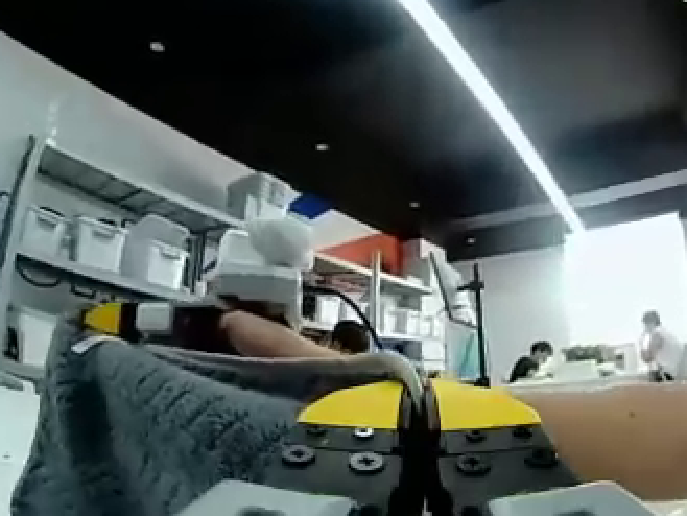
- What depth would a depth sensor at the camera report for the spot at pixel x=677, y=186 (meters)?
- Estimated at 4.36 m.
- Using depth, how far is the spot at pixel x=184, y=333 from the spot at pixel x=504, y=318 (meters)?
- I'd say 5.79 m.
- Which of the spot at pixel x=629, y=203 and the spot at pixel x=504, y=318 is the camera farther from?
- It would be the spot at pixel x=504, y=318.
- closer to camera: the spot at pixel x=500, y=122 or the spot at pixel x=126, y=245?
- the spot at pixel x=126, y=245
